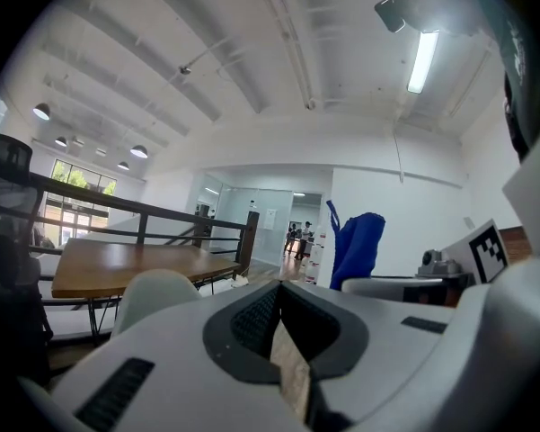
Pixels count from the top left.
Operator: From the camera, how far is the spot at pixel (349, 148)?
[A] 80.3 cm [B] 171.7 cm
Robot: B
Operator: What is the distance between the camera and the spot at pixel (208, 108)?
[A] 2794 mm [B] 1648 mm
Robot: A
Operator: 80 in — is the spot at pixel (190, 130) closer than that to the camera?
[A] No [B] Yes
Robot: A
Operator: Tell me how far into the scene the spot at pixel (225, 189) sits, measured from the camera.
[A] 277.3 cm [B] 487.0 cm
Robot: B
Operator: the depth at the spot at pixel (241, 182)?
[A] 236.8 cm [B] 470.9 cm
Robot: B
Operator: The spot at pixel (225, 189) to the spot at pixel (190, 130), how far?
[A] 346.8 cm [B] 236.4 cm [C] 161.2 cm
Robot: B
